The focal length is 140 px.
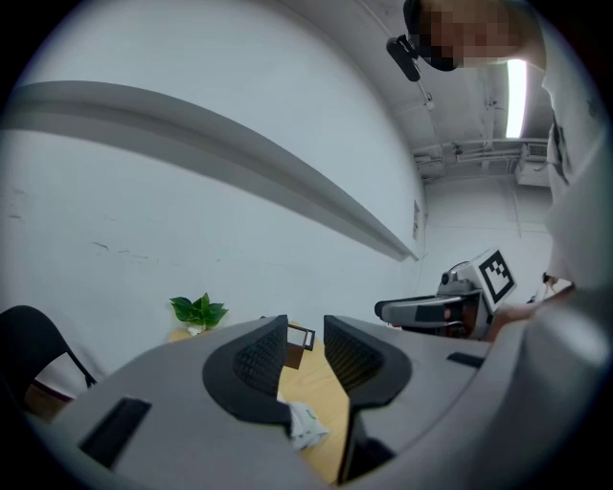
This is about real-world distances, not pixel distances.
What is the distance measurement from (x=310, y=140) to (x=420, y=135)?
8.116 feet

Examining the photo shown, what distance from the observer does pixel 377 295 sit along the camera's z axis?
57.29 inches

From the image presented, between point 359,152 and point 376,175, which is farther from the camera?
point 376,175

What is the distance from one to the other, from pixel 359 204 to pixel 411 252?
5.018 ft

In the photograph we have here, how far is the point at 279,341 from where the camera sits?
0.094 m

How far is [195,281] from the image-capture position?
46.7cm

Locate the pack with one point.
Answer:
(305, 424)

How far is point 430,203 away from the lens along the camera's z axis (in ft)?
7.703

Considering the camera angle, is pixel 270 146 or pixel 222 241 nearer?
pixel 270 146

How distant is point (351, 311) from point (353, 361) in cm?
125.1

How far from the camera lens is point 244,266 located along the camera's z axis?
58.8 centimetres

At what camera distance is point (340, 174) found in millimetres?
690

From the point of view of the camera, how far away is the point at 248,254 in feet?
1.950

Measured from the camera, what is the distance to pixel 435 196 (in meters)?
2.296

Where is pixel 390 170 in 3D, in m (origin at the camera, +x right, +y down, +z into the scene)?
(0.787, -0.698, 1.165)

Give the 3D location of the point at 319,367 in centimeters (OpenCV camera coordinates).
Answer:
(4.7, 45.4, 44.0)

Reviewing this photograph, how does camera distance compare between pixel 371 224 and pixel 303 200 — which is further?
pixel 371 224

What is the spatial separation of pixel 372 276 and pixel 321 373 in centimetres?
110.0
